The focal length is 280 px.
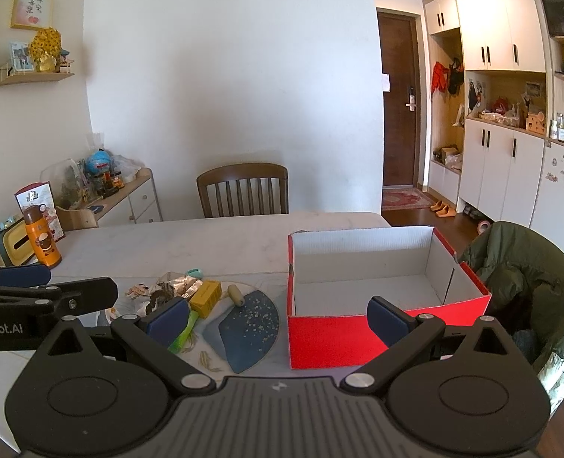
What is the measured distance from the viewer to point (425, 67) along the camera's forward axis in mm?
2397

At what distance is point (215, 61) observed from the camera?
1205 mm

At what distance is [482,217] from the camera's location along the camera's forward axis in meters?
2.12

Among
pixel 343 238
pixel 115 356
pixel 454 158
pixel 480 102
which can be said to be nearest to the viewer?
pixel 115 356

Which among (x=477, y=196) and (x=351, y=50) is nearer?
(x=351, y=50)

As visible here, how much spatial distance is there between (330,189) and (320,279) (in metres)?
1.06

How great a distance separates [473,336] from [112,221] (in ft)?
3.98

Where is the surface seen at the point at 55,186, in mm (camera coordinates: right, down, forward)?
(-982, -189, 908)

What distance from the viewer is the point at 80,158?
1.19 metres

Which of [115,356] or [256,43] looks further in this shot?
[256,43]

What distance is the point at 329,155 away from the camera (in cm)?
144.2

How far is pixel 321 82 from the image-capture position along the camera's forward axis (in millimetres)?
1269

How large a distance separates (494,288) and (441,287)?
383mm

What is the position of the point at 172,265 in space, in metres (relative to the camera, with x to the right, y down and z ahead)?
(-0.258, 0.086, 0.622)

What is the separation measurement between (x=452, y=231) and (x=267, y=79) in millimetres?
1966

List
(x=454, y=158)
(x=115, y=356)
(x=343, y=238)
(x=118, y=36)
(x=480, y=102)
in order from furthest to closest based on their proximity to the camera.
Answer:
(x=454, y=158) > (x=480, y=102) > (x=118, y=36) > (x=343, y=238) > (x=115, y=356)

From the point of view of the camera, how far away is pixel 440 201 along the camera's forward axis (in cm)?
257.1

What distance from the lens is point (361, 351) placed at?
337mm

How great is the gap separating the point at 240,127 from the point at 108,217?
2.571 feet

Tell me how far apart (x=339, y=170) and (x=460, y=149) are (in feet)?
6.53

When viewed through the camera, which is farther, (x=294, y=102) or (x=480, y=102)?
(x=480, y=102)

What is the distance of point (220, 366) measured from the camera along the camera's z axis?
367 millimetres

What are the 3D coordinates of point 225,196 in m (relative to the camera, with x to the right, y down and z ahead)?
(-0.291, -0.167, 1.416)
